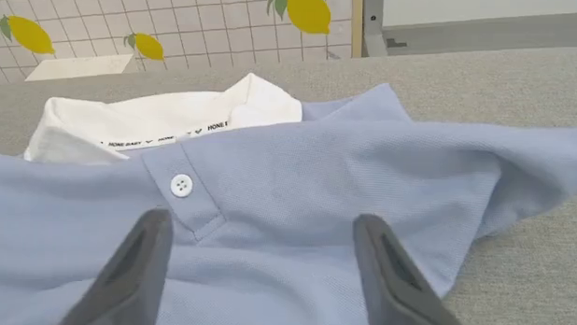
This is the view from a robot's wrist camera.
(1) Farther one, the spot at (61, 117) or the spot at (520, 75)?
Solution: the spot at (520, 75)
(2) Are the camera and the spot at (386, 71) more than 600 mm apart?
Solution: nope
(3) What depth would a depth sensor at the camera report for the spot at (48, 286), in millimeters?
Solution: 233 mm
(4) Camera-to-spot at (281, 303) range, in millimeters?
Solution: 208 mm
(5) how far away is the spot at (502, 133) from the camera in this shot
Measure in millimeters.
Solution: 205 mm
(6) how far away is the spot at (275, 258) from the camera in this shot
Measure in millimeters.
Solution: 215 mm
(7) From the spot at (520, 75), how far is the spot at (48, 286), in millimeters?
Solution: 370 mm
